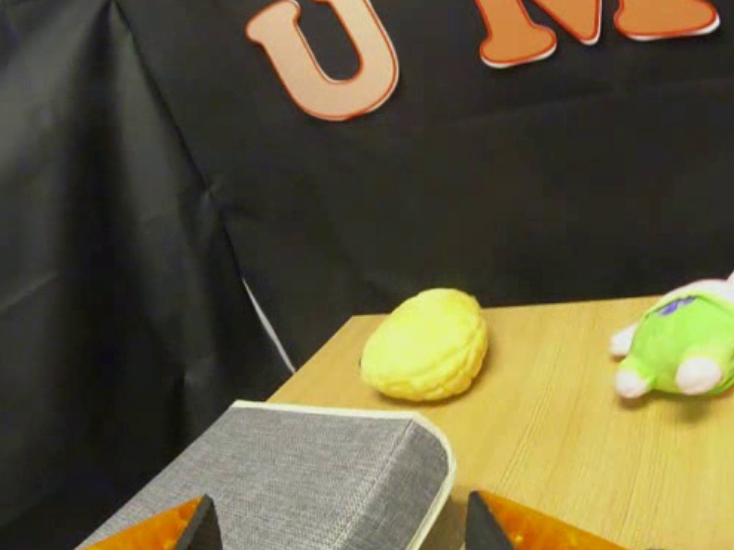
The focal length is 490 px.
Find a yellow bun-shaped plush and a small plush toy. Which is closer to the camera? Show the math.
Yellow bun-shaped plush: pixel (424, 353), depth ~ 54.5 cm
Small plush toy: pixel (688, 350), depth ~ 33.9 cm
Compare the depths: 33.9 < 54.5
Answer: small plush toy
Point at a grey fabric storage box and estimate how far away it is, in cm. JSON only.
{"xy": [324, 479], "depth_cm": 28.3}
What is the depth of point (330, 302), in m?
1.083
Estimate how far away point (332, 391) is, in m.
0.706
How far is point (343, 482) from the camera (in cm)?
27.4
